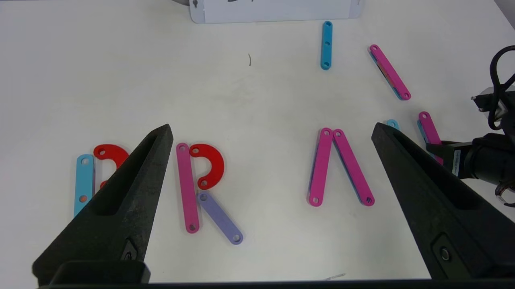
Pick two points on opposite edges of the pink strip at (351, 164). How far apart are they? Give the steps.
True size: about 13.2 cm
Opposite edges: (335, 129), (370, 205)
Size in pixels = sqrt((370 - 335)^2 + (205 - 129)^2) = 84 px
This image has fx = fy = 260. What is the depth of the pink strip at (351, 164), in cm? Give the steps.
Distance from the camera = focal length * true size / size in pixels = 260 * 13.2 / 84 = 40.9 cm
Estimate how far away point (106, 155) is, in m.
0.359
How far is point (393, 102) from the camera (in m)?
0.493
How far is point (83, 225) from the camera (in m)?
0.071
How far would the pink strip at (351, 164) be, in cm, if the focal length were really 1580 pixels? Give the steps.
Distance from the camera = focal length * true size / size in pixels = 1580 * 13.2 / 84 = 248.3 cm
